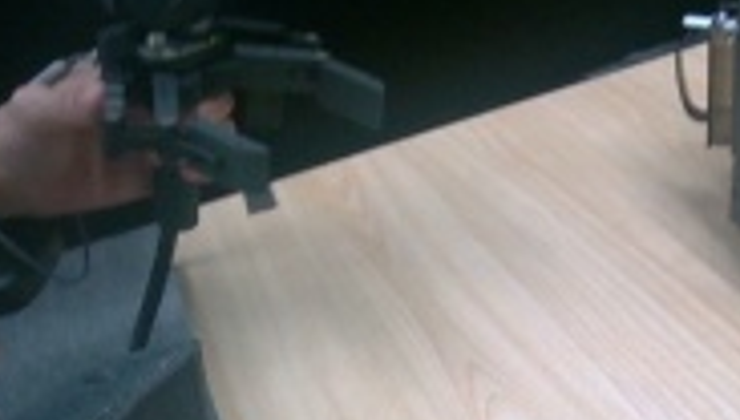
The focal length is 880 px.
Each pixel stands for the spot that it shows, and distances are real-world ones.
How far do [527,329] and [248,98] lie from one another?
0.202m

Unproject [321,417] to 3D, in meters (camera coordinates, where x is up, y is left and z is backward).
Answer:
(-0.107, 0.024, -0.457)

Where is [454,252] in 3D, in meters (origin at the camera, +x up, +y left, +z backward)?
(-0.028, -0.056, -0.573)

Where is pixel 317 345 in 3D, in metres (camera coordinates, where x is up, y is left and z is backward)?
(-0.078, 0.029, -0.517)

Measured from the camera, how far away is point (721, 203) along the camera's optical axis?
21.68 inches

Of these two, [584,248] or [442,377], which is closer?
[442,377]

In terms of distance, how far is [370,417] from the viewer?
0.448 m

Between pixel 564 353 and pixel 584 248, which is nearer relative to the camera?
pixel 564 353

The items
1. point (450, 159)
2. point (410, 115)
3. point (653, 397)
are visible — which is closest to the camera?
point (653, 397)

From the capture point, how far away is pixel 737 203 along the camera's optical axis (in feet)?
1.610

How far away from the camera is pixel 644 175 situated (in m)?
0.608

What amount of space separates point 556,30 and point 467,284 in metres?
0.438

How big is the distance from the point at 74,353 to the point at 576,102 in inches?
49.15

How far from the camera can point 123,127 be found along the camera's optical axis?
1.600 ft

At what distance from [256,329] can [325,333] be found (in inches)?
1.77

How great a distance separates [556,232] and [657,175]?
0.324 ft

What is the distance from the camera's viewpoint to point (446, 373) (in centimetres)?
46.4

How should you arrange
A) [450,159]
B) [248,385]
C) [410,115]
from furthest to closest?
[410,115] > [450,159] > [248,385]

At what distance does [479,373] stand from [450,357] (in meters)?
0.024

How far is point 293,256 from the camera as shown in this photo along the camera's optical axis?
2.003 ft

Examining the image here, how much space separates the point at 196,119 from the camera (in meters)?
0.489

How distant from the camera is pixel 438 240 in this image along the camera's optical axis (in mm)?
591

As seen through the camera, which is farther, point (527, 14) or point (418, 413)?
point (527, 14)
